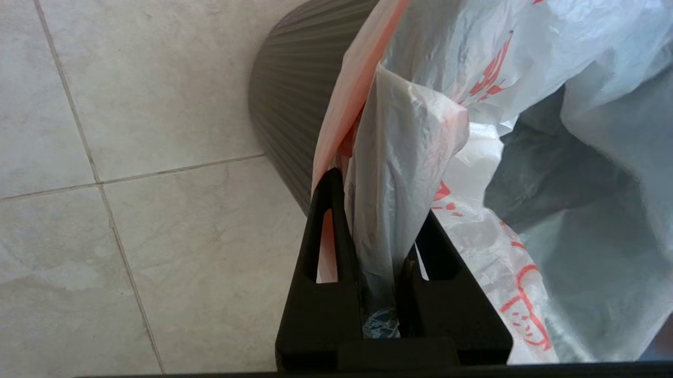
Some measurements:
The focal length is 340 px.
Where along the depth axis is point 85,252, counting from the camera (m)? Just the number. 0.328
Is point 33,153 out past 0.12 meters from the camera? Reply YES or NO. YES
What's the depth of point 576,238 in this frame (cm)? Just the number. 21.8
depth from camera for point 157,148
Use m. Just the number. 0.326
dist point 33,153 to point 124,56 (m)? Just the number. 0.112
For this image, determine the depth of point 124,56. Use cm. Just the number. 29.2
